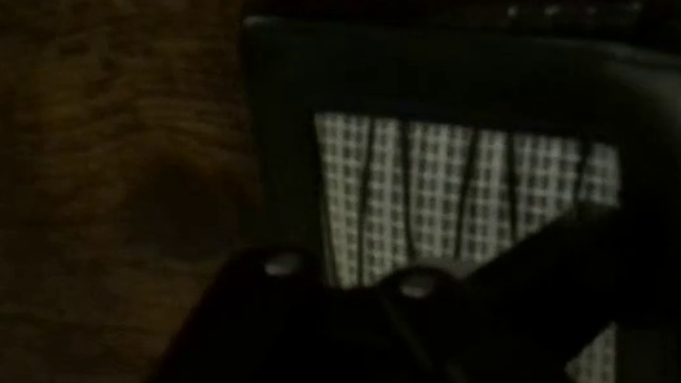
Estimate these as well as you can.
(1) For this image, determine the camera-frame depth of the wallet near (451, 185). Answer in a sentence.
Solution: From the viewpoint of this photo, the wallet near (451, 185) is 167 millimetres away.
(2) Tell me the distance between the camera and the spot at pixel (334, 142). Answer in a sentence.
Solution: As far as I can tell, the spot at pixel (334, 142) is 176 millimetres from the camera.
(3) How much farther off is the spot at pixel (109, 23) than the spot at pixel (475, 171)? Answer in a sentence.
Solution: The spot at pixel (109, 23) sits deeper in the scene than the spot at pixel (475, 171), by 36 millimetres.
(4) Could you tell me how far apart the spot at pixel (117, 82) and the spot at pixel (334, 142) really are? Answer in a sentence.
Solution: The straight-line distance between the spot at pixel (117, 82) and the spot at pixel (334, 142) is 57 millimetres.
